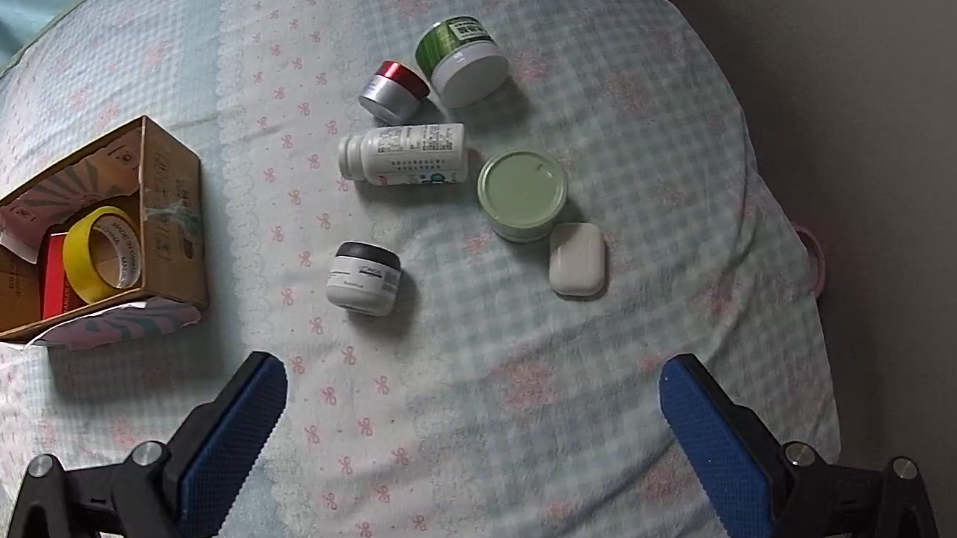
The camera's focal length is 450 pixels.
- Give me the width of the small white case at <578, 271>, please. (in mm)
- Roughly 48 millimetres.
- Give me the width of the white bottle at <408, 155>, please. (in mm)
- Roughly 48 millimetres.
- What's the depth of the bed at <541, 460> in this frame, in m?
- I'd estimate 0.309 metres.
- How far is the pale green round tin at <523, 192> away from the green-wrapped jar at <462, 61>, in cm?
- About 11.8 centimetres, straight-line.
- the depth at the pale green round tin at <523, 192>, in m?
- Close to 0.335 metres.
